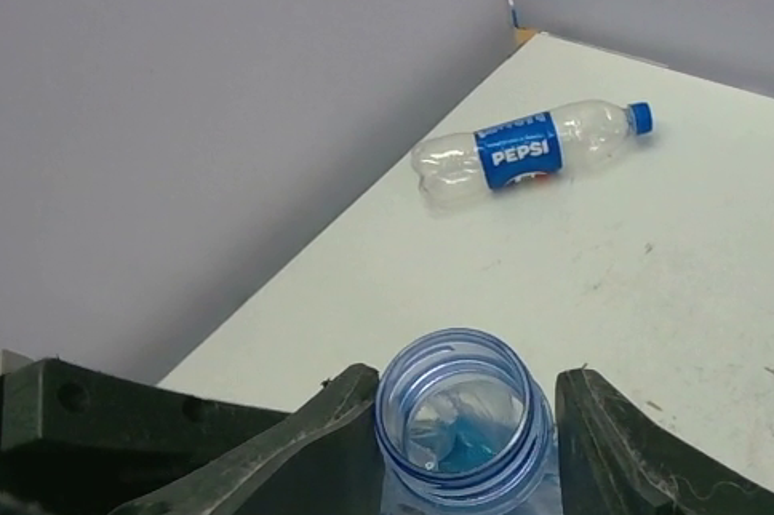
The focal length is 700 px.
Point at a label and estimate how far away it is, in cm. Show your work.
Location: (520, 144)
Edges: (482, 161), (557, 139)
Apparent size = √((557 - 482)² + (161 - 139)²) = 78 px
True size ≈ 7.4 cm
Depth = focal length × true size / apparent size = 700 × 7.4 / 78 = 66.4 cm
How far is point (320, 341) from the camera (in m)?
0.638
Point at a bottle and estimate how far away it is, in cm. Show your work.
Location: (467, 163)
Edges: (420, 178), (651, 120)
Apparent size = √((651 - 420)² + (178 - 120)²) = 238 px
True size ≈ 23.1 cm
Depth = focal length × true size / apparent size = 700 × 23.1 / 238 = 67.9 cm
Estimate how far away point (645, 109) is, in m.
0.667
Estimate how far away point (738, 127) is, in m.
0.675
